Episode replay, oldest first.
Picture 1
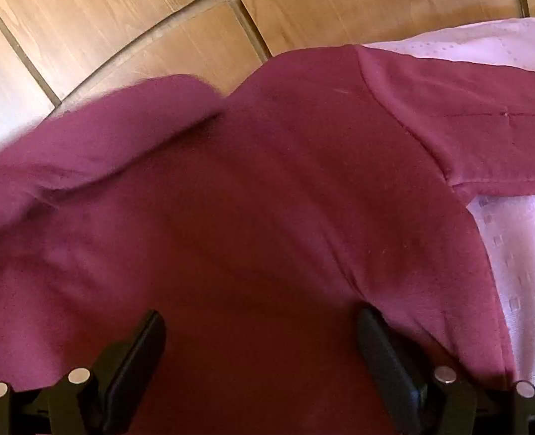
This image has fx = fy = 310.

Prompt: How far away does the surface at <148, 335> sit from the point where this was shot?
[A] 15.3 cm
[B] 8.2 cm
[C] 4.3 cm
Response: B

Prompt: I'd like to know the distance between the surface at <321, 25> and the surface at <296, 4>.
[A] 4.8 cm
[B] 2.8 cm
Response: A

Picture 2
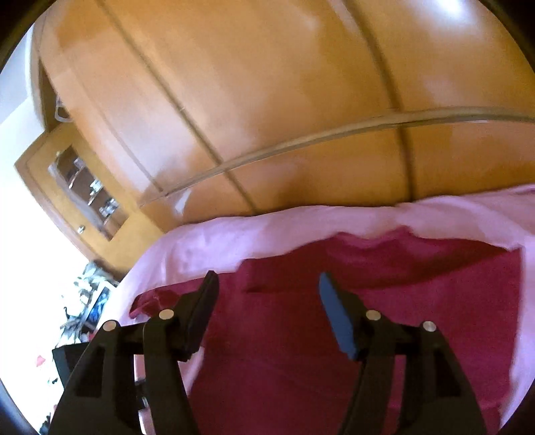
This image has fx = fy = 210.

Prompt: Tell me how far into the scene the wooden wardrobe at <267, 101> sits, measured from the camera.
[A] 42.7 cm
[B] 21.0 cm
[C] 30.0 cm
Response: C

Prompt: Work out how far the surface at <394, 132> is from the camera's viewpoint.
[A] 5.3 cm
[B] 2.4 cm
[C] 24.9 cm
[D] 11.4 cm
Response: C

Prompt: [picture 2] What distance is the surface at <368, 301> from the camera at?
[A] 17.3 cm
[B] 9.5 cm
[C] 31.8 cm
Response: A

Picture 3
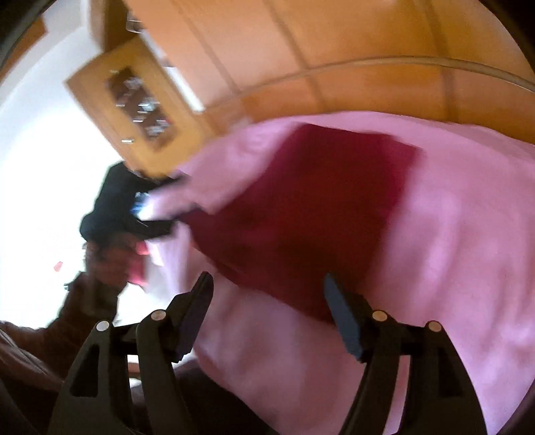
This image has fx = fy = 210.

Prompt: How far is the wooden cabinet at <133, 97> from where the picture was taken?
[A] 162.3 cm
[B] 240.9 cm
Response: A

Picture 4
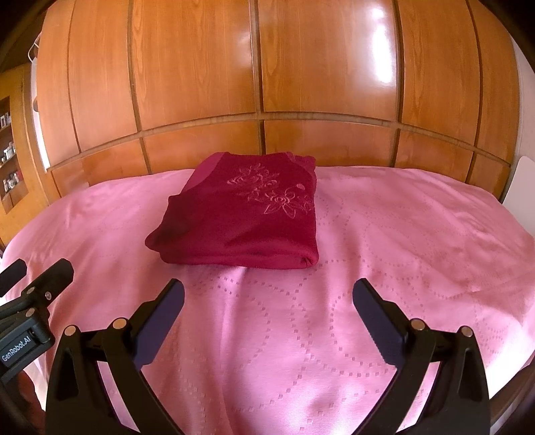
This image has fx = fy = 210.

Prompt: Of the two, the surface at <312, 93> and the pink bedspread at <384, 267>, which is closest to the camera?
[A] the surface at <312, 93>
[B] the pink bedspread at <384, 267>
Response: B

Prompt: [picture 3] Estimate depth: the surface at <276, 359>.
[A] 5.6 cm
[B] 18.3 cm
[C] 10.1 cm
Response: B

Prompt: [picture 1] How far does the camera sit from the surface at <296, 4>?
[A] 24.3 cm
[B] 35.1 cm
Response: B

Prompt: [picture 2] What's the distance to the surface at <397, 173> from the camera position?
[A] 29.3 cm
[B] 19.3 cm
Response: A

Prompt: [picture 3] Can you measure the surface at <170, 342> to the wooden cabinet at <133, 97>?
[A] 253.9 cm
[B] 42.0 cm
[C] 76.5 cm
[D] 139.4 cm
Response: A

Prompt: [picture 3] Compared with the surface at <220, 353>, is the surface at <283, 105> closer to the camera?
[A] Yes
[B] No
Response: B

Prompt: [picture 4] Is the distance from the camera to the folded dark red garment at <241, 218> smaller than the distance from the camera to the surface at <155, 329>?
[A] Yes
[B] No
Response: B

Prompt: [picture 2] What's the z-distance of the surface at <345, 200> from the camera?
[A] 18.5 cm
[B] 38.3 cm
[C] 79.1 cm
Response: B

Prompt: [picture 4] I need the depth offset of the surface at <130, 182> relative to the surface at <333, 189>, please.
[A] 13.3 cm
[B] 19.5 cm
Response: A

